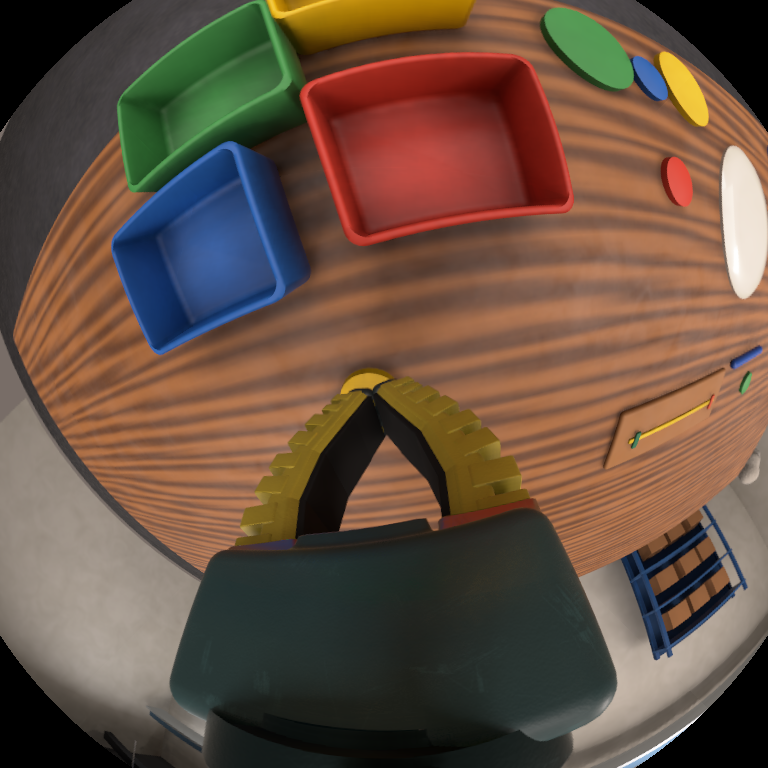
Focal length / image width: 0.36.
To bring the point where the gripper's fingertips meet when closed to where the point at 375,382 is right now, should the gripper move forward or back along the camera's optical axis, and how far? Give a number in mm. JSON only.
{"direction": "forward", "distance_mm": 31}

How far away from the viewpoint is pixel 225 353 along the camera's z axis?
17.2 centimetres

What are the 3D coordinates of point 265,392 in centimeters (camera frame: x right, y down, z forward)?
(-8.6, 0.6, 18.8)

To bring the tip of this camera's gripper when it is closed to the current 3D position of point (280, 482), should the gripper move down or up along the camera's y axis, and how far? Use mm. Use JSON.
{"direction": "down", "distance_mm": 19}

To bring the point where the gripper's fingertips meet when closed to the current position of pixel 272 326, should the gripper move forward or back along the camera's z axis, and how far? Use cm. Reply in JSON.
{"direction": "forward", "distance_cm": 2.2}

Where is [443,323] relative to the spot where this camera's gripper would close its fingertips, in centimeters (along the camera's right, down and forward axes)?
(3.8, -4.9, 1.9)

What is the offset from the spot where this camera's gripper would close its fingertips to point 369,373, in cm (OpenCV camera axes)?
(-0.7, -2.0, 3.0)

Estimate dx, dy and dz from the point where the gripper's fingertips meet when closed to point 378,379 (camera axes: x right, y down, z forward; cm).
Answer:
(-0.1, -1.6, 3.1)

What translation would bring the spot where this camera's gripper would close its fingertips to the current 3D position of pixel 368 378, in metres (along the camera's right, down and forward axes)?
(-0.007, -0.017, 0.030)

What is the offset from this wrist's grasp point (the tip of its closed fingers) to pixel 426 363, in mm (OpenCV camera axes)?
(29, -27, 33)

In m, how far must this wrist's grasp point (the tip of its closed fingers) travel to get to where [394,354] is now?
0.045

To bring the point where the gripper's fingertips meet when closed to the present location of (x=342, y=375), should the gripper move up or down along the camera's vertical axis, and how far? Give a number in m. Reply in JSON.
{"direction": "up", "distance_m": 0.019}

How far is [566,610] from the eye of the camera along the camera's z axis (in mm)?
24

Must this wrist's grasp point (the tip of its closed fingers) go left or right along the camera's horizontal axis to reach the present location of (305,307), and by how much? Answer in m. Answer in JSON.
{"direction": "left", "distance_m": 0.044}

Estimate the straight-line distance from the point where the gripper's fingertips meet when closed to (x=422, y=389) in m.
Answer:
0.033

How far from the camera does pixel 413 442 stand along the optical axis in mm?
100

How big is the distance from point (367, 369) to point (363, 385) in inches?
0.42

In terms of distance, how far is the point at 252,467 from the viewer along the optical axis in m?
0.234

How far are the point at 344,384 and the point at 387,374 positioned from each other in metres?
0.028

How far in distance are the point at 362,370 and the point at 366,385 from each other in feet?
0.033
